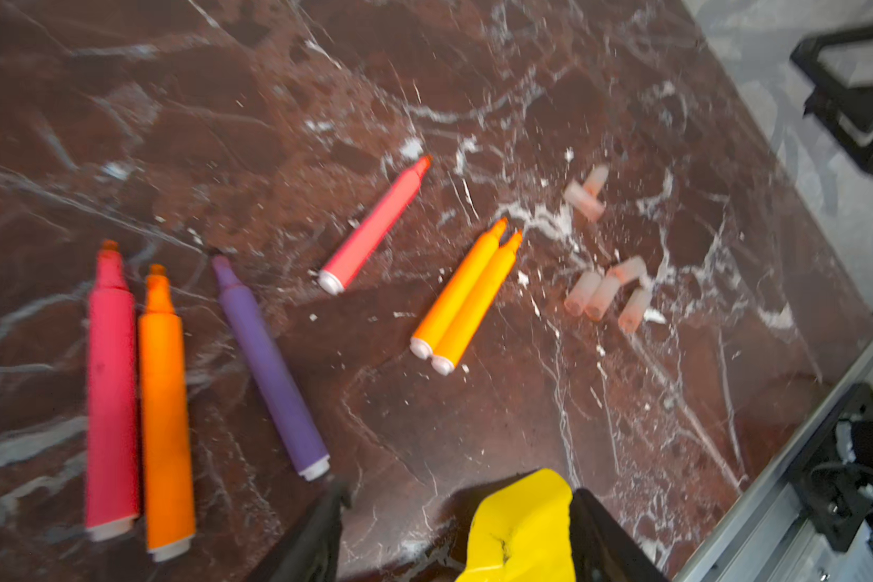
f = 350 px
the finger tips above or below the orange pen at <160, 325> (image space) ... Below.
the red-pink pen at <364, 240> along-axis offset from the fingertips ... 15.0 cm.
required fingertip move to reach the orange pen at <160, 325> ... 13.6 cm to the left, 0.7 cm up, 8.4 cm forward.
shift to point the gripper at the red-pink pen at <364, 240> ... 5.3 cm to the left, 2.5 cm up.
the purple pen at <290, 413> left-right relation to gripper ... Left.
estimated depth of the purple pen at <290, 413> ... 17.4 cm.
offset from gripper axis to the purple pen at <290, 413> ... 7.9 cm to the left, 3.3 cm down.
